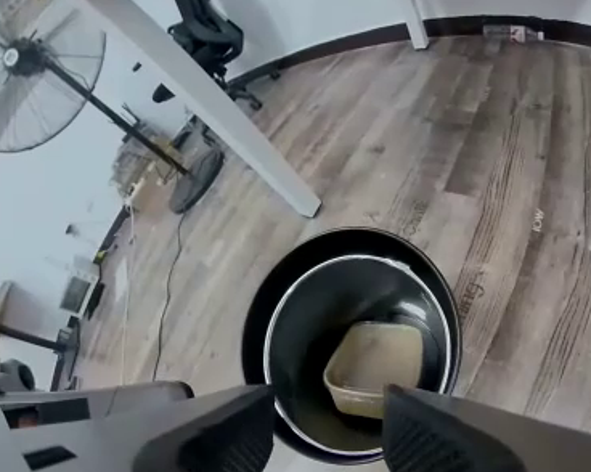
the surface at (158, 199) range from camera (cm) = 170
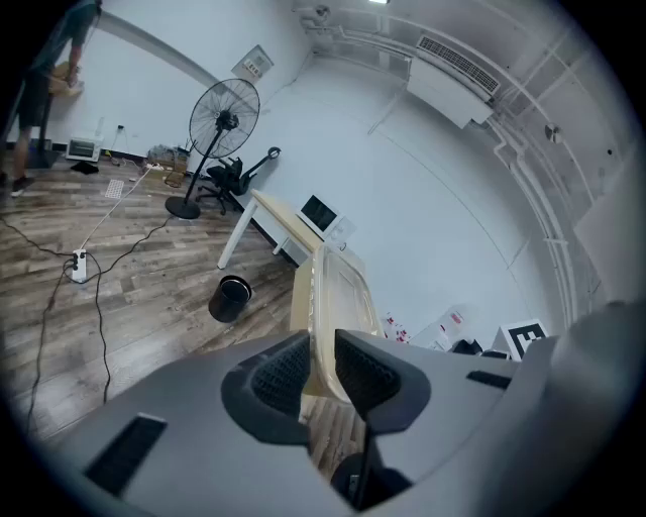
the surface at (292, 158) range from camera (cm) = 202
